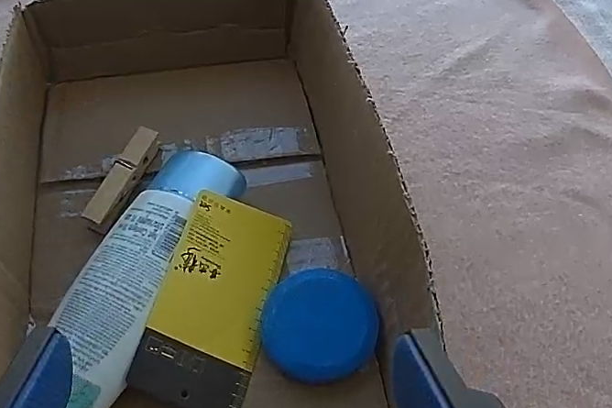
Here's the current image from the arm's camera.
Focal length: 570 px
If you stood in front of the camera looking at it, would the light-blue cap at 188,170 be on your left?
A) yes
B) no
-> B)
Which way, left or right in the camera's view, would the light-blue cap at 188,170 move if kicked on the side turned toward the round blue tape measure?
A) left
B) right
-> A)
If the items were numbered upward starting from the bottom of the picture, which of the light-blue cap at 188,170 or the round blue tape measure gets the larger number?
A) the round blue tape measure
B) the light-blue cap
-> B)
